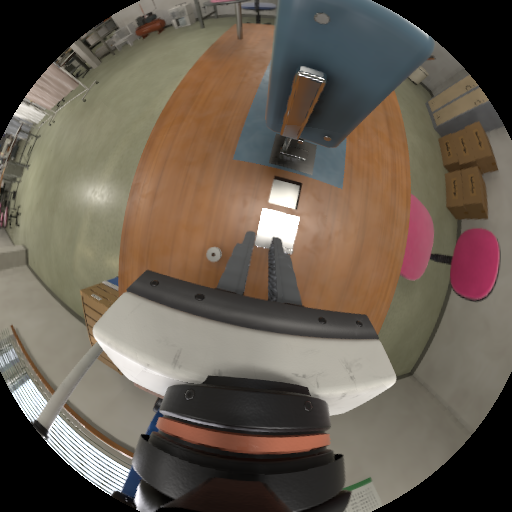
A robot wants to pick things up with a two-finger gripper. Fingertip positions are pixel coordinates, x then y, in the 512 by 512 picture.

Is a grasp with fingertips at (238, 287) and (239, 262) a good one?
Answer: No

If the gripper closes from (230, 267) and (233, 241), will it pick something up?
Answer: No

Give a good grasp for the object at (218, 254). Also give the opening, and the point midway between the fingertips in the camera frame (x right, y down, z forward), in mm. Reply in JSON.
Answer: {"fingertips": [[201, 252], [228, 254]], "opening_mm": 41, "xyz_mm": [-61, -3, 242]}

